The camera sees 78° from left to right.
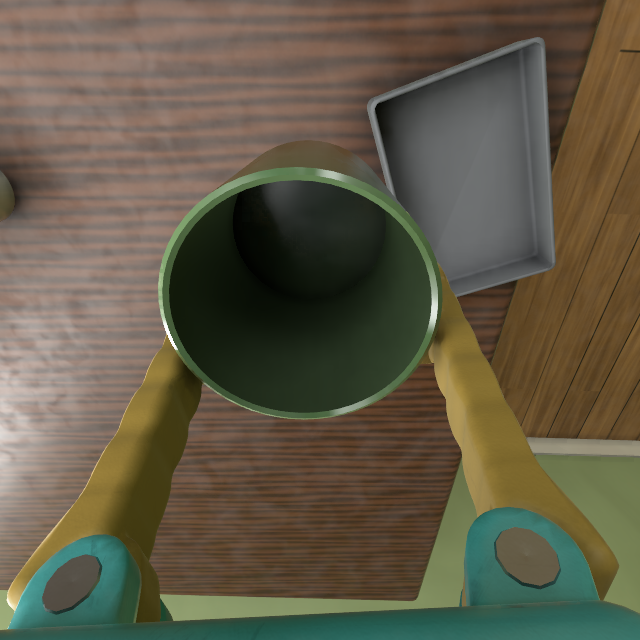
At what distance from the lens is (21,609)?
6.6 cm

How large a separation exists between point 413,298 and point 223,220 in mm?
85

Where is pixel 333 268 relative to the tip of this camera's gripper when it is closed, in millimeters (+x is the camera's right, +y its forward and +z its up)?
(9, 20, 17)

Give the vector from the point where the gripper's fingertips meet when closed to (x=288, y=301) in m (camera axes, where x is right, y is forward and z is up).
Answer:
(-0.014, 0.023, 0.001)

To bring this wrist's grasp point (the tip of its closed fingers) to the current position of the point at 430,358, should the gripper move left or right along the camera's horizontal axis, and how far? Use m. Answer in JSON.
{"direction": "right", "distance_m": 0.043}

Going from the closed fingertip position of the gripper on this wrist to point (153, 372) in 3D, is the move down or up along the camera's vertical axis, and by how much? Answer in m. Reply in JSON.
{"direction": "down", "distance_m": 0.025}

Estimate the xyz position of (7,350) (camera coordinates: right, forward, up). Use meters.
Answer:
(-0.426, 0.540, -0.042)

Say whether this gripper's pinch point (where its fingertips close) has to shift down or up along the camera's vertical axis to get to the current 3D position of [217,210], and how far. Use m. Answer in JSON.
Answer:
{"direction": "up", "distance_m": 0.030}

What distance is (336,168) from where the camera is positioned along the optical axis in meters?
0.102

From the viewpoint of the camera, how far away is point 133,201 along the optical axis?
0.436 meters

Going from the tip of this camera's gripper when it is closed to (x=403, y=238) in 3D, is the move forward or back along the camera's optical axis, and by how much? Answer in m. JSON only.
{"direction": "back", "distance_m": 0.035}

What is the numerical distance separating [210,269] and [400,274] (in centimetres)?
7.4

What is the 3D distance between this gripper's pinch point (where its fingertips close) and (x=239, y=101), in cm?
30.2

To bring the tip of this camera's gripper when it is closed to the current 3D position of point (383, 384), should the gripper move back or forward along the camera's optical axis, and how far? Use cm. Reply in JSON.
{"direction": "back", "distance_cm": 4.6}

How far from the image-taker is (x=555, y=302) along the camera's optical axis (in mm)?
1485

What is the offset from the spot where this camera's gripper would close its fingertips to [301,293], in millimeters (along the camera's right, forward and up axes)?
(-7, 27, 5)

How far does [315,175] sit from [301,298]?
11.2 centimetres

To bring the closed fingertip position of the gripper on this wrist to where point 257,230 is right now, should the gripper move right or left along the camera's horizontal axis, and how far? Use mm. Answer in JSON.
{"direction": "left", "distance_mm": 27}

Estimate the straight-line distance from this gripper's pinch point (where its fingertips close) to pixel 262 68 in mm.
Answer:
304

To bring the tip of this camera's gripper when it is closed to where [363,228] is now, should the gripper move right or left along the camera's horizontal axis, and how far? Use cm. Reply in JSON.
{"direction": "right", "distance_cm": 2.3}
